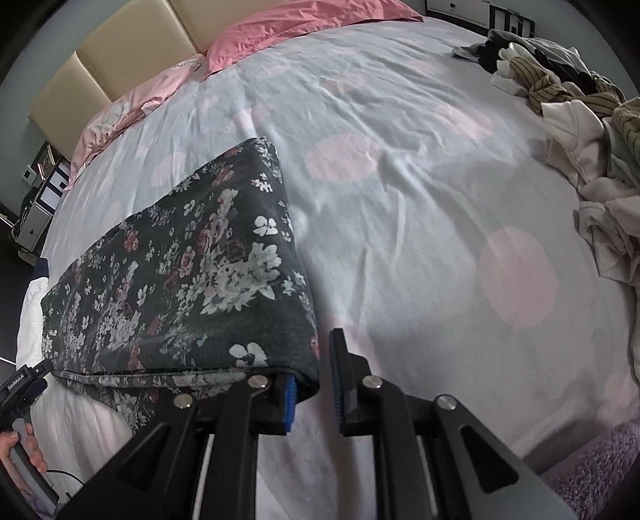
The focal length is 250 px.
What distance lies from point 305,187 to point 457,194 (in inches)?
5.12

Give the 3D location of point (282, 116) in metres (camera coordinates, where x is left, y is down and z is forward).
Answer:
(0.045, -0.201, 0.275)

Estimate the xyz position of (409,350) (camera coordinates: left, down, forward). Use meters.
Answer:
(-0.057, 0.050, 0.138)

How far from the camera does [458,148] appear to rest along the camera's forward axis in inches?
7.28

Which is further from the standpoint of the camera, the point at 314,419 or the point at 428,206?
the point at 428,206

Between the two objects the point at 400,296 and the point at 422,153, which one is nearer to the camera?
the point at 400,296

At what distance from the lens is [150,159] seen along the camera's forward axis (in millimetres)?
348

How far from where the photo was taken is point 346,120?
0.239 meters

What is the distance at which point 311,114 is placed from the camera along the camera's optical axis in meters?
0.261

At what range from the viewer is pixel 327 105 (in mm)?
263

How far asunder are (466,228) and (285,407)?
6.48 inches

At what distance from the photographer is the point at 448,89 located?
0.752 ft

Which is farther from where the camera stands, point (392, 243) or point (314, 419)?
point (392, 243)

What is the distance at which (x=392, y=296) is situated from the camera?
0.504 ft

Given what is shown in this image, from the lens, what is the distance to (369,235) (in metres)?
0.175

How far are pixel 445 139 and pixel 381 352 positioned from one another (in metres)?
0.205

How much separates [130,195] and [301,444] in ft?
1.422

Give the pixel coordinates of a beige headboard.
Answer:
(132, 43)
